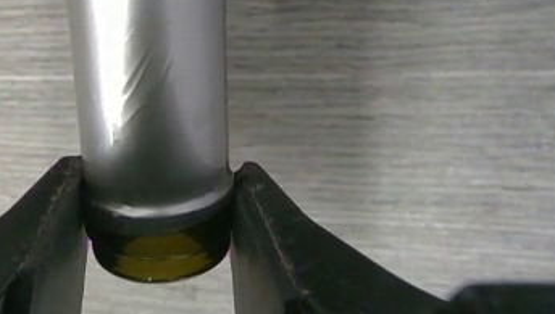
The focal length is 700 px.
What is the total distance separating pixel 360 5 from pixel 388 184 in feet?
0.147

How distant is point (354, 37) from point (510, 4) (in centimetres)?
3.5

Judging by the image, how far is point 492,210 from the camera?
0.586ft

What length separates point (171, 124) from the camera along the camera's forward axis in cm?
12.1

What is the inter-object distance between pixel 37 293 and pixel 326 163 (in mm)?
103

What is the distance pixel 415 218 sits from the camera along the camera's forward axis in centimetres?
18.1

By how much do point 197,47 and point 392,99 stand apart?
68mm

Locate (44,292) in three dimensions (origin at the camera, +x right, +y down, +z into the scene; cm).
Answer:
(-3.2, 1.8, 9.3)

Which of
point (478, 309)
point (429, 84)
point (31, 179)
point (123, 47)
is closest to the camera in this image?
point (478, 309)

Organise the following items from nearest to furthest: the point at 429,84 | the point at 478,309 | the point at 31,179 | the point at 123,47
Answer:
the point at 478,309 → the point at 123,47 → the point at 429,84 → the point at 31,179

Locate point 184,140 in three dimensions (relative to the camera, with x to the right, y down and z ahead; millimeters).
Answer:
(-17, -3, 123)

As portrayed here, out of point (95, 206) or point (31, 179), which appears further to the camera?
point (31, 179)

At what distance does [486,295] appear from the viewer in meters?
0.040

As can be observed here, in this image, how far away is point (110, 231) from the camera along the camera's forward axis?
0.127 meters

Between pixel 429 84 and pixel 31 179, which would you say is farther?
pixel 31 179

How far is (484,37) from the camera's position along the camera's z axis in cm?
16.6

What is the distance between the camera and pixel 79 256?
128mm

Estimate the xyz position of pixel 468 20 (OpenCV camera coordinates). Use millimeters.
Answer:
(43, -32, 165)

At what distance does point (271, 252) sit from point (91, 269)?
11.5 cm

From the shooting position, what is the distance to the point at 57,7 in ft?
0.572

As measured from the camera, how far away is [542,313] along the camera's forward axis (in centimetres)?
3.6

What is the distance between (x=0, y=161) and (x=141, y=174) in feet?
0.285
